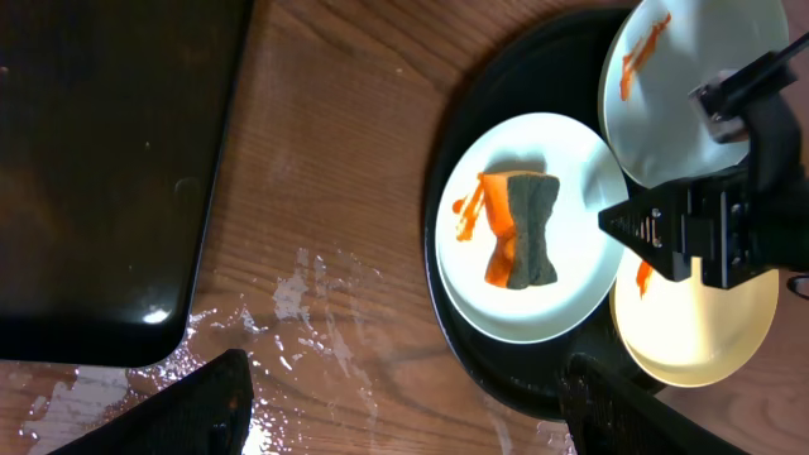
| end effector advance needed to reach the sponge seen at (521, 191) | 21.3 centimetres |
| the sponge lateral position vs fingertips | 8.3 centimetres to the right |
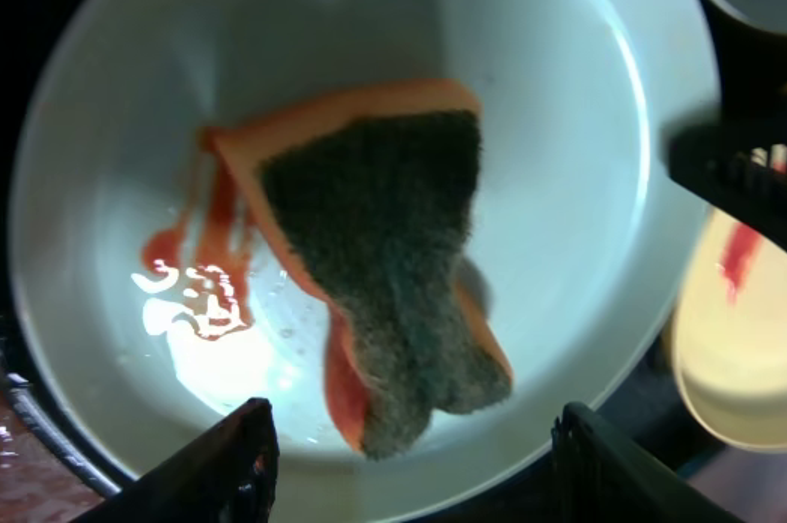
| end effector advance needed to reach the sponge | 1.9 centimetres |
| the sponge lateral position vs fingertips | 1.1 centimetres to the left |
